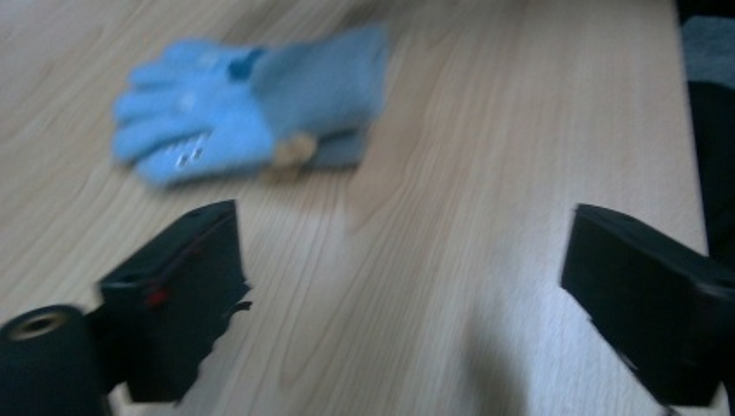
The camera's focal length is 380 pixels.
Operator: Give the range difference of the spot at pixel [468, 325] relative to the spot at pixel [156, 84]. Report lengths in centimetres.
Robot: -6.2
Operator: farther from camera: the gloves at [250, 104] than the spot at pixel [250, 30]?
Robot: No
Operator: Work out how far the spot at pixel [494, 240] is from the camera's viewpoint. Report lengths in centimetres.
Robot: 14.5
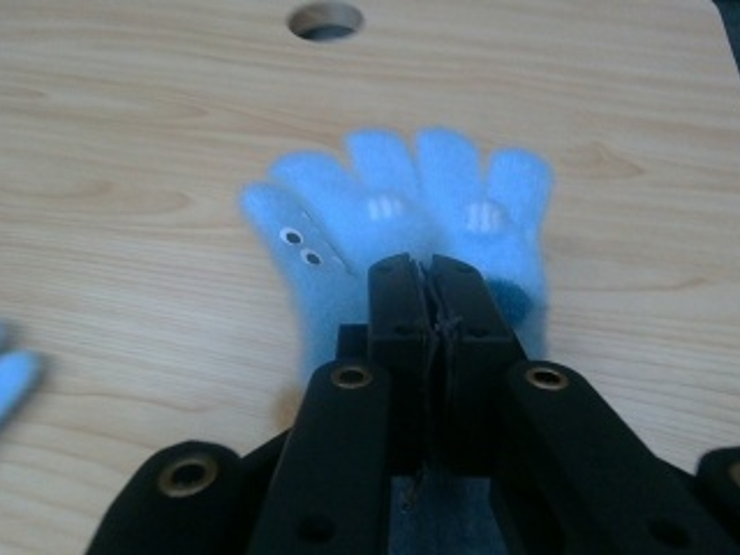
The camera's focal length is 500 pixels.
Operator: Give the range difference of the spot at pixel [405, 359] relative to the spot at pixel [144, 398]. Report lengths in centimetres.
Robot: -10.5
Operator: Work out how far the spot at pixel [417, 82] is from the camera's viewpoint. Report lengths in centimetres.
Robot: 28.9
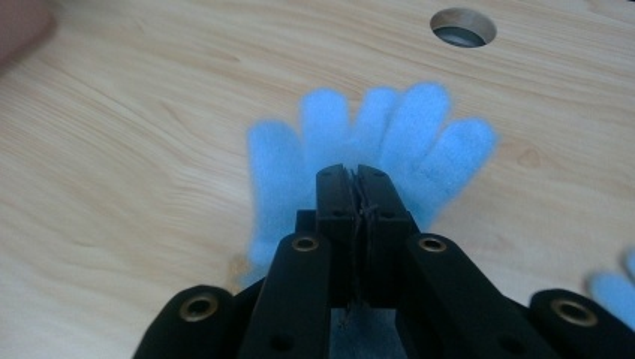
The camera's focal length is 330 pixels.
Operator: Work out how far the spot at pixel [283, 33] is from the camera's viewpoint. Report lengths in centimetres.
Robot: 25.7
